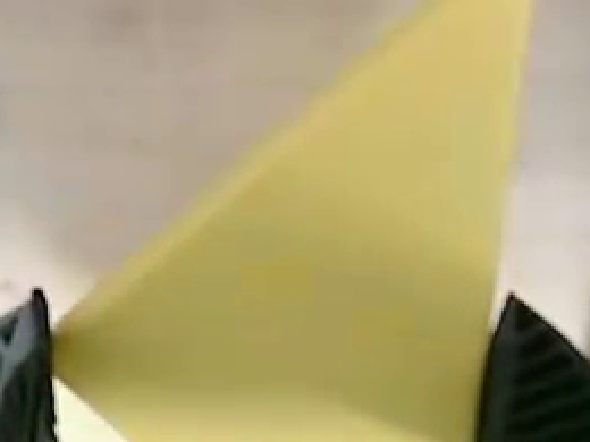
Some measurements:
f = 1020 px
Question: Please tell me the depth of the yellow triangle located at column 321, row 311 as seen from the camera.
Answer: Seen from the camera, the yellow triangle located at column 321, row 311 lies at a depth of 113 mm.

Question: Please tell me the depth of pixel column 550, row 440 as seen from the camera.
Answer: Seen from the camera, pixel column 550, row 440 lies at a depth of 101 mm.

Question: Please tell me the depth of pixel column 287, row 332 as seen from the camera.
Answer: Seen from the camera, pixel column 287, row 332 lies at a depth of 114 mm.

